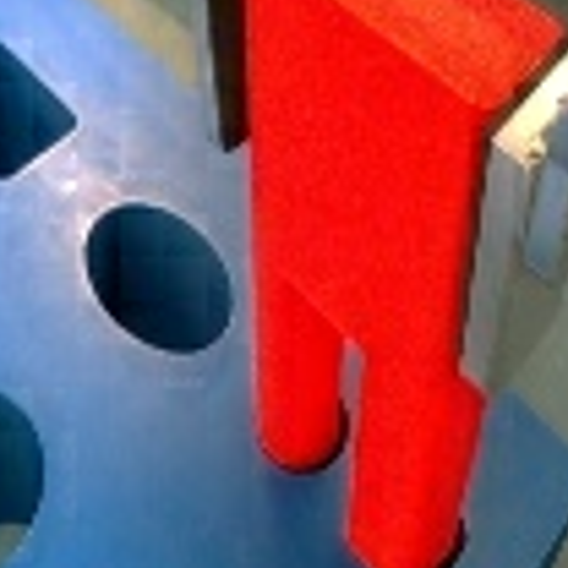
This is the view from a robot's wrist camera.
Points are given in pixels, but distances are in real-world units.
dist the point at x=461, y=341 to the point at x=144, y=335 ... 0.153 metres.
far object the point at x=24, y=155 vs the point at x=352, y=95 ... The point at x=24, y=155.
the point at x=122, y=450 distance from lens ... 0.201 metres.
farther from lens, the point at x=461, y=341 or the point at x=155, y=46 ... The point at x=155, y=46.
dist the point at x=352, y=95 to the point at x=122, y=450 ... 0.103 metres.
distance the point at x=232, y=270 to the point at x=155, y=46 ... 0.152 metres.
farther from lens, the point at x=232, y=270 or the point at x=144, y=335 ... The point at x=144, y=335.
